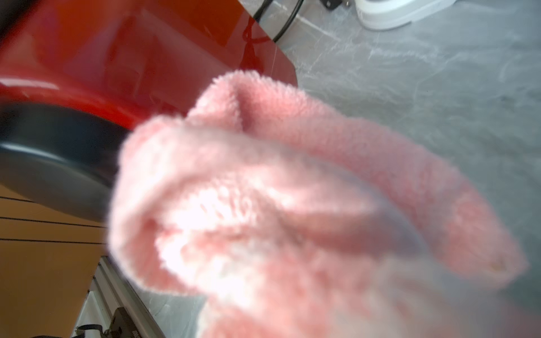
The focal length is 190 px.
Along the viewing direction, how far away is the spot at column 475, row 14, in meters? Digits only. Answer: 0.152
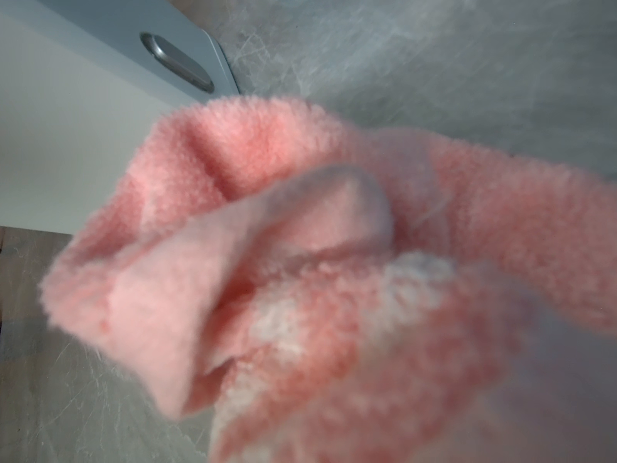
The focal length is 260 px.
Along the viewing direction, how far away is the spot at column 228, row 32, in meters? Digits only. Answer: 0.164
